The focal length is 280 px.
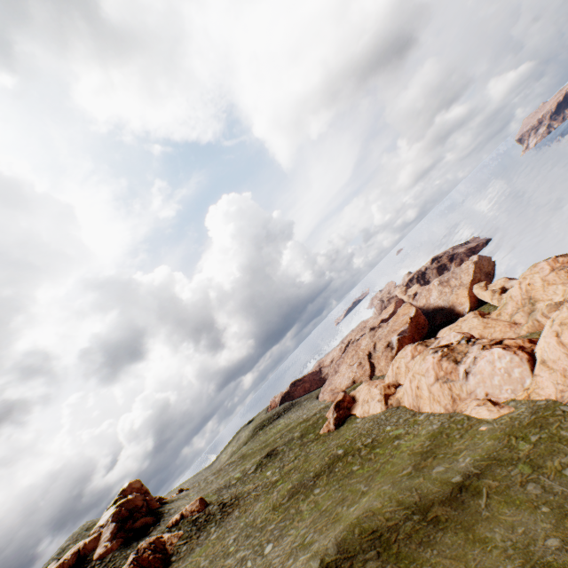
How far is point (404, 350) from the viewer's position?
54.5 metres

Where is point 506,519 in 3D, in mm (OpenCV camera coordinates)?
(11626, 12322, 14852)

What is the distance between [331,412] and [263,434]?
1219 inches

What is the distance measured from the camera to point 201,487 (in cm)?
5656

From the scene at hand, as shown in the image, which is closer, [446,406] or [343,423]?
[446,406]

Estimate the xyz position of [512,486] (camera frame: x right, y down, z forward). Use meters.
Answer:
(13.48, 11.96, 16.75)

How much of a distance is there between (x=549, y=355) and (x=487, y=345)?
23.2 ft

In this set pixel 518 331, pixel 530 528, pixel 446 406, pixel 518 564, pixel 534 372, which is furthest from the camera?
pixel 518 331

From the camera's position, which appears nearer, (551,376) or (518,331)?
(551,376)

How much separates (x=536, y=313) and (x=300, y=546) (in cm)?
4277

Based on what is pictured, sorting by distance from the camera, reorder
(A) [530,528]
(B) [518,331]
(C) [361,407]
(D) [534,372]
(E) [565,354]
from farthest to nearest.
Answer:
(C) [361,407] → (B) [518,331] → (D) [534,372] → (E) [565,354] → (A) [530,528]

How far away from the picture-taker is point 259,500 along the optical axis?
3750cm

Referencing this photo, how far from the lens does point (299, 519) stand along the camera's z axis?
91.9 ft

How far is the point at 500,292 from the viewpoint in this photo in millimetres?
64562

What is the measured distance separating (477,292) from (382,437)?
53.9 metres

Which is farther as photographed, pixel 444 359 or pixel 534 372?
pixel 444 359

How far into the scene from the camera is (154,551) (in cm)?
3459

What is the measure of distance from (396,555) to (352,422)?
35.6 m

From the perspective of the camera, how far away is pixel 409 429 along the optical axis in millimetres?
34062

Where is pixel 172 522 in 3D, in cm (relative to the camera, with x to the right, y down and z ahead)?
(-1534, 3283, 3912)

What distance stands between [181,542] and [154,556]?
3.15m

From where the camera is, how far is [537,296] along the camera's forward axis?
45.0 m

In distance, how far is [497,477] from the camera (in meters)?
18.1
